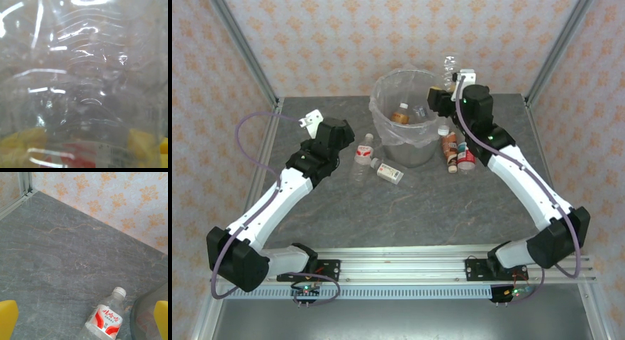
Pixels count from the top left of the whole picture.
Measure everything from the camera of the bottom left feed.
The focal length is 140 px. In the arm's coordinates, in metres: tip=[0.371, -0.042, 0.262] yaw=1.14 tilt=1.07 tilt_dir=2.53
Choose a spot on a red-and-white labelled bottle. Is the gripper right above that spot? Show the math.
Red-and-white labelled bottle: pixel (105, 319)
Where the gripper would land: (52, 335)
Error right in the image ≈ 0.098 m
Error up in the image ≈ 0.026 m
Image right, in the arm's axes = (cos(yaw), sin(yaw)) = (cos(1.14), sin(1.14)) = (0.418, 0.909)
Image up, in the arm's axes = (-sin(yaw), cos(yaw)) = (-0.909, 0.418)
Move = error right · image right + error up · image up = 0.098 · (0.418, 0.909) + 0.026 · (-0.909, 0.418) = (0.017, 0.100) m
New position = tip + move = (0.371, -0.042) + (0.017, 0.100) = (0.388, 0.058) m
Distance to move = √(0.017² + 0.100²) = 0.101 m
Lined up (within 0.02 m)? 0.101 ≥ 0.02, so no
